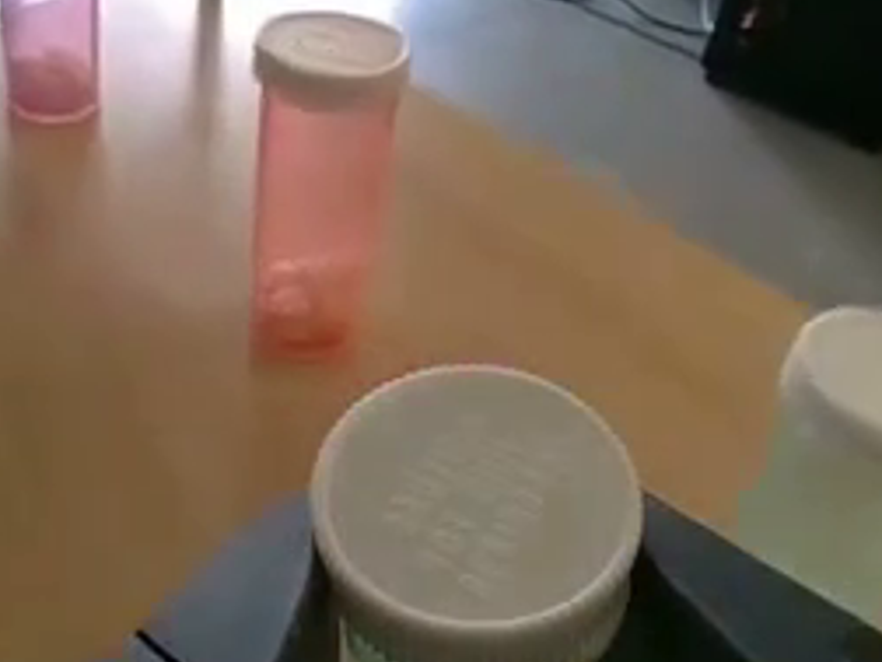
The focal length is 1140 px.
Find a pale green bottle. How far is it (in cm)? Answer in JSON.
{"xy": [460, 621], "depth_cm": 8.2}
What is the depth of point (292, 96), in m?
0.19
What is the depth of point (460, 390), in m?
0.10
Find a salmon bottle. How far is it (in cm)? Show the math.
Position in the image: (320, 180)
Edges: (326, 359), (331, 13)
Size in the image = √((331 - 326)² + (359 - 13)²) = 346 px
Physical size ≈ 6.6 cm
Distance = focal length · physical size / size in the image = 1140 · 6.6 / 346 = 21.7 cm
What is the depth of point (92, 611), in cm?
17.1
